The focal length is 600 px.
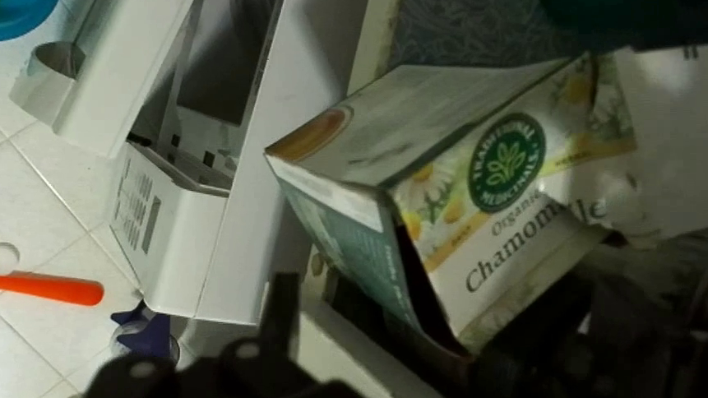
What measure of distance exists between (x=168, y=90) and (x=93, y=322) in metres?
0.245

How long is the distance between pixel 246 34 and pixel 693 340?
19.24 inches

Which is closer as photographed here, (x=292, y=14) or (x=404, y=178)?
(x=404, y=178)

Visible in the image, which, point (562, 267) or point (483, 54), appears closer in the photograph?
point (562, 267)

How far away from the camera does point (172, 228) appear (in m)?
0.354

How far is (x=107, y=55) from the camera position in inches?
12.37

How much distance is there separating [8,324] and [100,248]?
0.357 ft

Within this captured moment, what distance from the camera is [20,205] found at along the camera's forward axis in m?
0.542

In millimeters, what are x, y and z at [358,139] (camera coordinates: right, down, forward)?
(2, -21, 215)

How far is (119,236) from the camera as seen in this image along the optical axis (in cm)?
47.5

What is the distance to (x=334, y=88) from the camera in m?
0.377

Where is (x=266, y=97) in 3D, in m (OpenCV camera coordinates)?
(-0.052, -0.060, 0.359)

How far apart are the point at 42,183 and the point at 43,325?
0.458 feet

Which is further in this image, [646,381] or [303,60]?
[303,60]

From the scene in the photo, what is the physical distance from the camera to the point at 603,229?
0.683ft

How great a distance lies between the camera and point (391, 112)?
223mm

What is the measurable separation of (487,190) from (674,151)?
0.059m

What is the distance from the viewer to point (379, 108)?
23.3 cm

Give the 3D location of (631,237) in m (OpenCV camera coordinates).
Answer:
(0.088, 0.012, 0.195)

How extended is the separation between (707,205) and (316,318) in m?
0.150

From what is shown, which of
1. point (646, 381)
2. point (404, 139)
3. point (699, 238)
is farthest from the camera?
point (699, 238)

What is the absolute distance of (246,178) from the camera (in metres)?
0.363

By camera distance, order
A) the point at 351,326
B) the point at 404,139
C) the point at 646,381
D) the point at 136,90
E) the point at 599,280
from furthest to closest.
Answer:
the point at 136,90 > the point at 351,326 > the point at 404,139 > the point at 599,280 > the point at 646,381
